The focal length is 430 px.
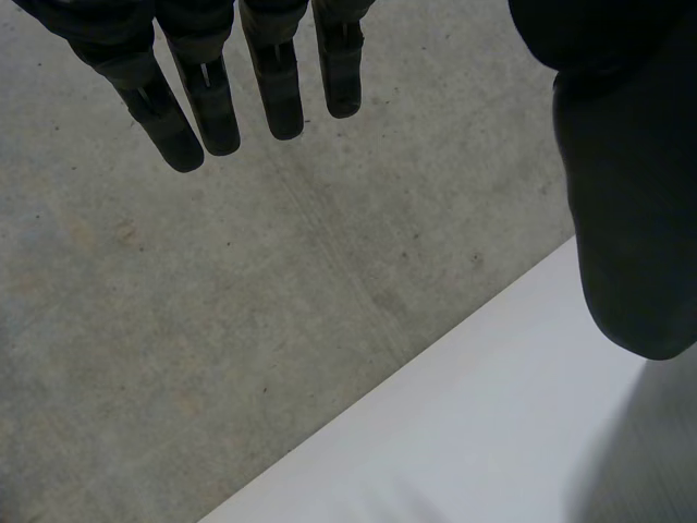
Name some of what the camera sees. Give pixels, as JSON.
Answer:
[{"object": "table", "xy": [468, 437]}]

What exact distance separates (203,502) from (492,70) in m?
0.880

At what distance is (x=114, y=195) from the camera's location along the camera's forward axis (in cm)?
62.0

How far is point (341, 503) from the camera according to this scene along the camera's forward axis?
450mm

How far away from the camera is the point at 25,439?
0.567 metres

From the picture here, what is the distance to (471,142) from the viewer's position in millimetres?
776

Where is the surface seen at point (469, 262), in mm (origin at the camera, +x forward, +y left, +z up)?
(756, -213, 5)

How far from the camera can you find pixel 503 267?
2.537 feet

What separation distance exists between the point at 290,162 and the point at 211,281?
225mm

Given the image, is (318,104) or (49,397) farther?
(318,104)

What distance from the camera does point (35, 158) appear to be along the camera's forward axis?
599 mm

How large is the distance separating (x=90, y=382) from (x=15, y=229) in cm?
23.6

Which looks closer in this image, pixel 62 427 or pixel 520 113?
pixel 62 427

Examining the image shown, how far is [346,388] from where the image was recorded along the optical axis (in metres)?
0.681

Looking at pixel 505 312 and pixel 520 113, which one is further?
pixel 520 113

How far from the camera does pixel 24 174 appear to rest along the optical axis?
594 mm

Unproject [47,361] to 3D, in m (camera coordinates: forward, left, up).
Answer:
(0.580, 0.414, -0.132)

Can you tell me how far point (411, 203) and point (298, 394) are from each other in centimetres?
36.6
